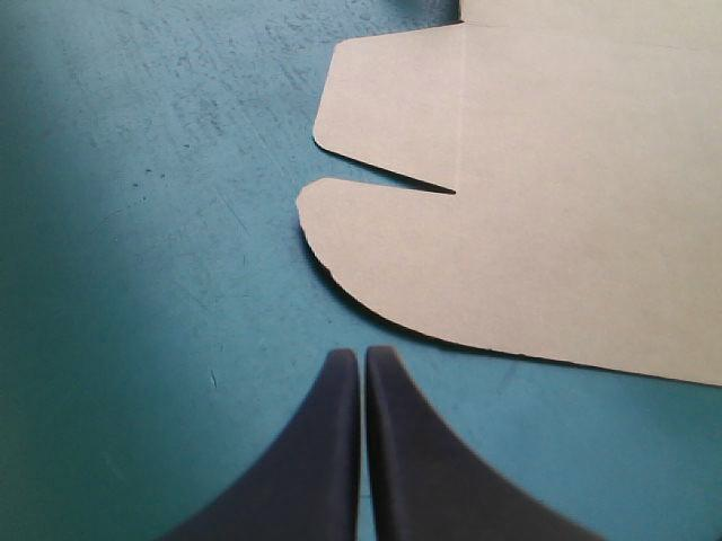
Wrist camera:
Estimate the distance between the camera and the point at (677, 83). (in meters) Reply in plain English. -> The point at (677, 83) lies at roughly 0.425 meters from the camera.
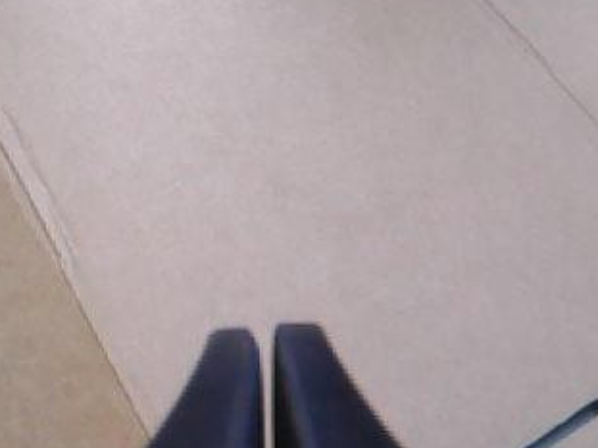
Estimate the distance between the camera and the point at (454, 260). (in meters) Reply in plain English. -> The point at (454, 260) lies at roughly 0.308 meters from the camera.
